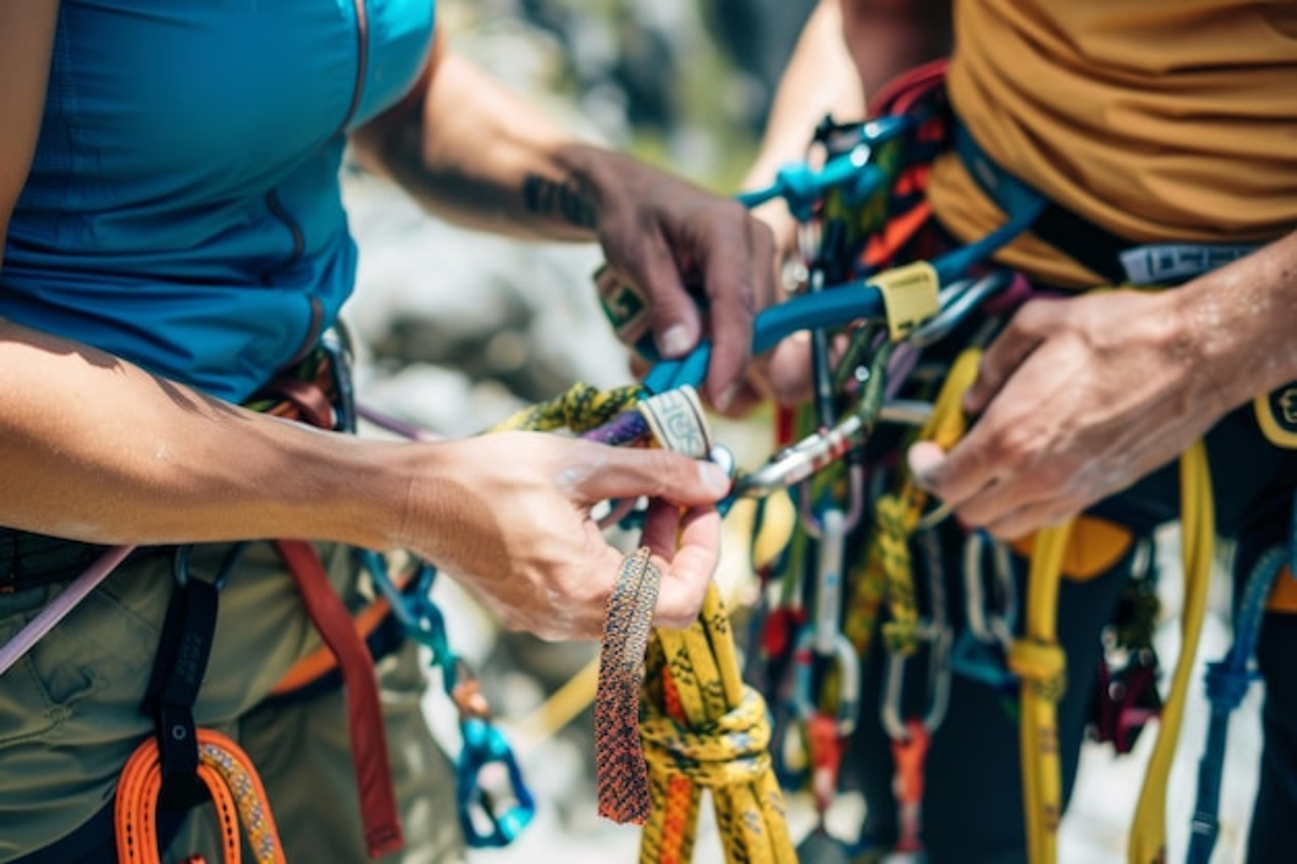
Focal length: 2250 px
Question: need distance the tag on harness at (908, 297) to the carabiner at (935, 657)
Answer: 0.9 ft

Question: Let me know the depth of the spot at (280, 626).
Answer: 4.1 ft

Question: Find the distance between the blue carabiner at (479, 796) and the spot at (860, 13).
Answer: 1.9 ft

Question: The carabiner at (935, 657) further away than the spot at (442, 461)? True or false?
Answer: true

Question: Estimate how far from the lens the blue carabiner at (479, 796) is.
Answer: 4.4 ft

